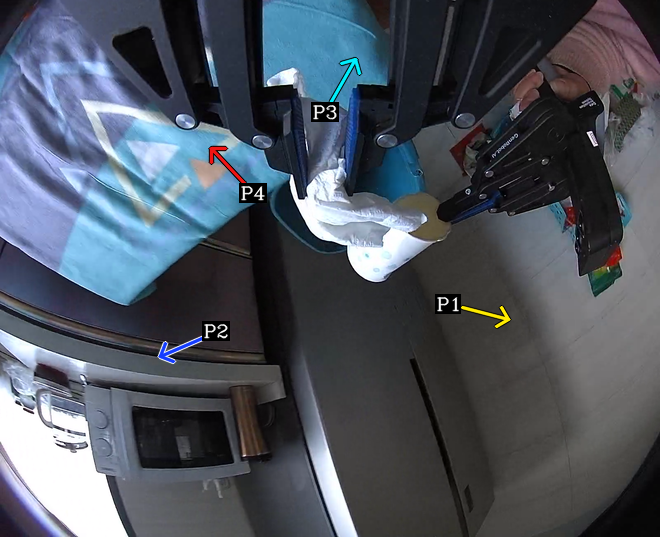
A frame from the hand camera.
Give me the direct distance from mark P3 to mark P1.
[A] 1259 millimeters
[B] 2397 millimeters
A
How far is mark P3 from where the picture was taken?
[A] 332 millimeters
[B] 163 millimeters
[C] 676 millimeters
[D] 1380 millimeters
B
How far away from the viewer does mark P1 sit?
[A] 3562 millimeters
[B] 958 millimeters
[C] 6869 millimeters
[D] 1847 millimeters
B
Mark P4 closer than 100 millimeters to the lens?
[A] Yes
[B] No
B
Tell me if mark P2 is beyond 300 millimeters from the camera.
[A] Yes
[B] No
A
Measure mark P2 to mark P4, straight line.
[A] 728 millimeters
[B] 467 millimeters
B
